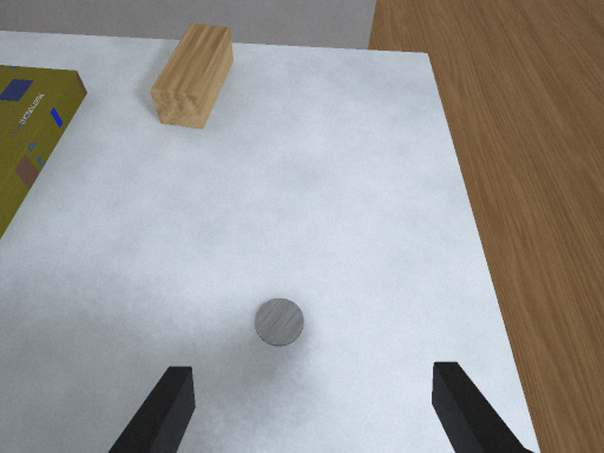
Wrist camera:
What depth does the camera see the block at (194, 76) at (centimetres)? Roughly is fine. 27 centimetres
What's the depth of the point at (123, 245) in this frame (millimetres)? 227 millimetres
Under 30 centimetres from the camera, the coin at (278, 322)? yes
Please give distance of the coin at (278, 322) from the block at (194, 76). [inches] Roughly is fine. 7 inches
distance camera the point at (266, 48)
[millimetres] 347 millimetres
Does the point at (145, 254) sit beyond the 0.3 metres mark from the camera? no
